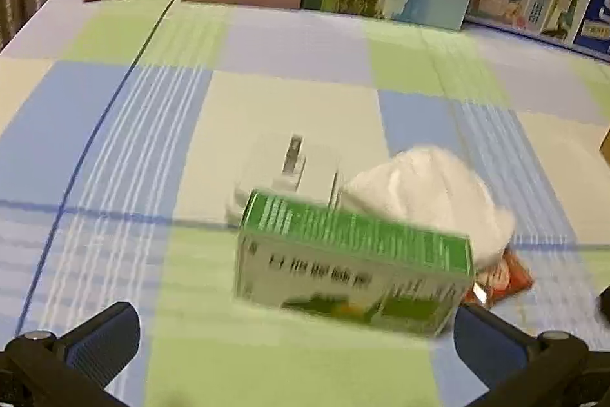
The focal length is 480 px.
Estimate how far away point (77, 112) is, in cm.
33.7
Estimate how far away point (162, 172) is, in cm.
30.8
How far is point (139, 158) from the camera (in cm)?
31.3
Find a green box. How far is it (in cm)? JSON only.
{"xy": [304, 257], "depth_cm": 22.1}
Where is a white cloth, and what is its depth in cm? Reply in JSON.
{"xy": [423, 186], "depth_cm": 27.3}
